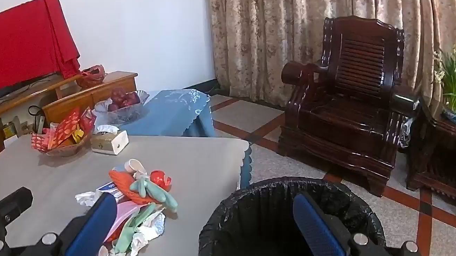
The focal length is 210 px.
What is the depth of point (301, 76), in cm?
110.8
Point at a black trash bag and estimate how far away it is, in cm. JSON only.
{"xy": [258, 244], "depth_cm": 45.3}
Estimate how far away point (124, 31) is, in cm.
182.5
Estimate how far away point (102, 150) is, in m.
0.675
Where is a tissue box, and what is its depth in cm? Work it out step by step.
Position in the image: (103, 142)
Endpoints: (108, 132), (110, 154)
Size in the image = sqrt((110 - 108)^2 + (154 - 132)^2) = 22 px
True size ≈ 7.1 cm
Distance = focal length * true size / size in the image = 210 * 7.1 / 22 = 67.8 cm
